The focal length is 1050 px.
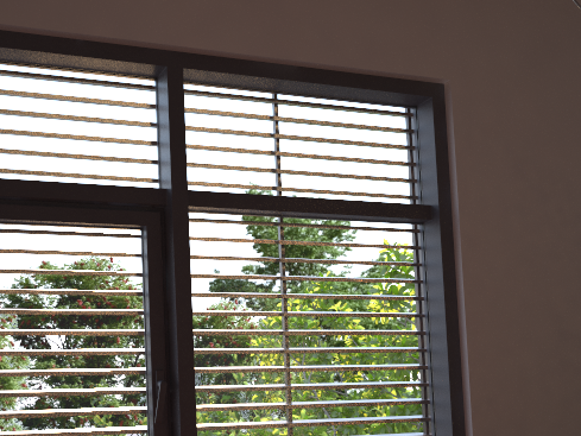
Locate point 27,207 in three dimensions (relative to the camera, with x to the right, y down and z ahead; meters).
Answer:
(-0.89, -0.03, 3.66)

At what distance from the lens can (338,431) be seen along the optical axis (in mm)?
3975

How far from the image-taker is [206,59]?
13.0 feet

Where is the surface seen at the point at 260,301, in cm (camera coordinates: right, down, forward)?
(-11, 31, 397)

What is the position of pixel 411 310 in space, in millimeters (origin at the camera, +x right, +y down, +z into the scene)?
(489, 372, 4217)

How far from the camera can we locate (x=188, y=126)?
401cm

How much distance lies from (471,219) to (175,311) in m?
1.28

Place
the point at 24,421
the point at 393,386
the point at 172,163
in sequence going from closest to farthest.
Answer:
the point at 24,421 < the point at 172,163 < the point at 393,386

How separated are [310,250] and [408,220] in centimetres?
44

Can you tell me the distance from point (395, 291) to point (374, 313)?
0.13 m

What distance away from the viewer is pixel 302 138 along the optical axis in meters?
4.19

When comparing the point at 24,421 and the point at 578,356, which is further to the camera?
the point at 578,356

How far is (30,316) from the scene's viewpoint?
3628 millimetres

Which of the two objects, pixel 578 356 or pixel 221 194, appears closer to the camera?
pixel 221 194

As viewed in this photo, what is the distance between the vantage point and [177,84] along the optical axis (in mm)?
3894

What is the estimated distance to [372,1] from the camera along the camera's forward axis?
4242mm

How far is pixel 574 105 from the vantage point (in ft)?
14.9

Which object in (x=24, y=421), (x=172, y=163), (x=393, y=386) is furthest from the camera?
(x=393, y=386)

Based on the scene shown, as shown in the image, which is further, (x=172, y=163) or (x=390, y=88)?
(x=390, y=88)

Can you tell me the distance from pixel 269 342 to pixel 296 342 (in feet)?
0.36

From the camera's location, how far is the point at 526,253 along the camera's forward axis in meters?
4.28

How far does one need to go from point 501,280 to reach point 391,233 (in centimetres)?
49

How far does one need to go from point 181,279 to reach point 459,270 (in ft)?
3.74
